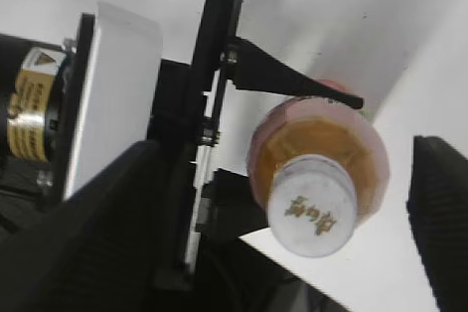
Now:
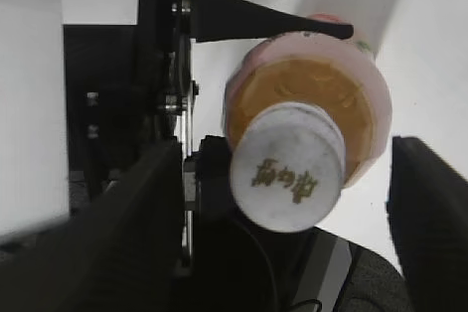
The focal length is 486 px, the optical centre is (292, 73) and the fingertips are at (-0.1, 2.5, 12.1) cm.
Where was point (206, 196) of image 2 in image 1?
[219, 222]
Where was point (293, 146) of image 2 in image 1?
[321, 189]
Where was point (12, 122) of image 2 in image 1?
[110, 125]
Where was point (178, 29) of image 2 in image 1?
[222, 75]
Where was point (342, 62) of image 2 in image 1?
[356, 128]
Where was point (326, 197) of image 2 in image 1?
[341, 234]
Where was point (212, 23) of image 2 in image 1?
[250, 75]
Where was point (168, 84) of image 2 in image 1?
[206, 120]
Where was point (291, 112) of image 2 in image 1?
[321, 163]
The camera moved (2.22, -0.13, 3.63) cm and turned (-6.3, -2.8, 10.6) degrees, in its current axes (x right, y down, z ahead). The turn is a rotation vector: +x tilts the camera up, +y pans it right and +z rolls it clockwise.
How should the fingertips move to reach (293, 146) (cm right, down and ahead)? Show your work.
Match in image 1: (321, 189)
Lens distortion: small
With the camera's turn undone = (321, 189) rotated by (6.3, 2.8, -10.6) degrees = (360, 125)
Parallax in x = 360 - 293 = 67 px
Pixels from centre = 360 - 292 = 68 px
Depth = (focal length * move right - pixels from centre * move ahead) / parallax = (486 * 2.22 - 68 * 3.63) / 67 = (1078.92 - 246.84) / 67 = 832.08 / 67 = 12.4 cm
Right of the camera = (x - centre x) * depth / focal length = (293 - 292) * 12.4 / 486 = 0.0 cm
Down from the camera = (y - centre y) * depth / focal length = (146 - 73) * 12.4 / 486 = 1.9 cm
From the fingertips = (right, down, depth) - fingertips = (0.0, 1.9, 12.4) - (-0.1, 2.5, 12.1) = (0.1, -0.6, 0.3) cm
Would closing now pinch that exact spot? maybe
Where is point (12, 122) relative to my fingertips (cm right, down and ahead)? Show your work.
Match in image 1: (110, 125)
Lens distortion: small
With the camera's turn undone = (110, 125) rotated by (6.3, 2.8, -10.6) degrees = (145, 101)
Parallax in x = 145 - 12 = 133 px
Pixels from centre = 145 - 292 = -147 px
Depth = (focal length * move right - pixels from centre * move ahead) / parallax = (486 * 2.22 - (-147) * 3.63) / 133 = (1078.92 - (-533.61)) / 133 = 1612.53 / 133 = 12.1 cm
Right of the camera = (x - centre x) * depth / focal length = (12 - 292) * 12.1 / 486 = -7.0 cm
Down from the camera = (y - centre y) * depth / focal length = (122 - 73) * 12.1 / 486 = 1.2 cm
From the fingertips = (right, down, depth) - fingertips = (-7.0, 1.2, 12.1) - (-0.1, 2.5, 12.1) = (-6.9, -1.3, 0.0) cm
Would closing now pinch that exact spot? no
